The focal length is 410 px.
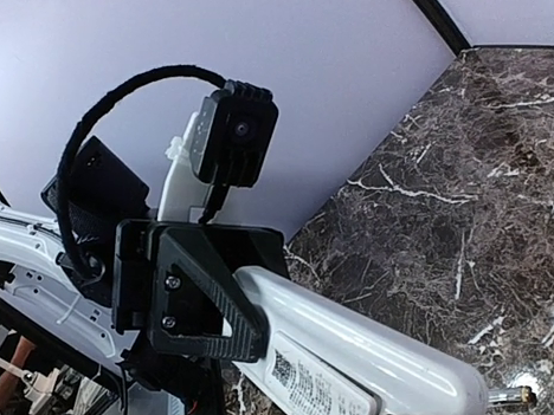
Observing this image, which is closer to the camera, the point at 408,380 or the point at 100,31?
the point at 408,380

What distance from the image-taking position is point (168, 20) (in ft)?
2.000

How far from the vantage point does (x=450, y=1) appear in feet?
2.138

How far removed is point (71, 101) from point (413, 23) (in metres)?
0.642

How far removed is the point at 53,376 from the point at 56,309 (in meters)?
1.005

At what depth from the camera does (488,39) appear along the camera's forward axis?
2.144 ft

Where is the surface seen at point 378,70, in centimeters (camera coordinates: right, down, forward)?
(19.2, -25.5, 71.5)

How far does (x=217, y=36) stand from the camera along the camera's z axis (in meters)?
0.636

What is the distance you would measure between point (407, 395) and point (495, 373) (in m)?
0.260

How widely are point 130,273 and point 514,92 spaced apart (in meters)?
0.545

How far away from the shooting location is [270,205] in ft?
2.420

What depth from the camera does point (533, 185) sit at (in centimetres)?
38.1

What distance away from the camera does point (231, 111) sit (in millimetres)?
196

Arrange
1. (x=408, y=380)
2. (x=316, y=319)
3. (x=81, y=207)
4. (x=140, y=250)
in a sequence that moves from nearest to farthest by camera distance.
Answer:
(x=408, y=380)
(x=316, y=319)
(x=140, y=250)
(x=81, y=207)

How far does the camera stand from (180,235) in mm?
192

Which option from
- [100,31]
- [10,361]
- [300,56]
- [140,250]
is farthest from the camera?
[10,361]

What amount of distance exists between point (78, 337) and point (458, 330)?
722mm

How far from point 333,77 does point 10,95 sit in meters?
0.571

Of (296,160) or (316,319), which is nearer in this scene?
(316,319)

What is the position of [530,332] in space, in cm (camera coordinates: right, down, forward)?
(21.6, 9.9, 28.6)

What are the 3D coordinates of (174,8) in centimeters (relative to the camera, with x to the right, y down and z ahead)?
(-16.1, -33.4, 60.6)

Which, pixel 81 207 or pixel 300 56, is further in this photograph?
pixel 300 56

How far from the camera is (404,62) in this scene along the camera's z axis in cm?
72.3
